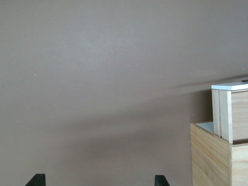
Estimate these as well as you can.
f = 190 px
**Question:** Give the two-axis move, ignoring depth, that centers the gripper on the drawer @ (239, 112). (in cm)
**Answer:** right: 32.3 and up: 2.8

**Question:** How far must I push the gripper forward so the fingertips line up with the drawer @ (239, 112) (cm)? Leave out the unit.
**Answer:** 29.2

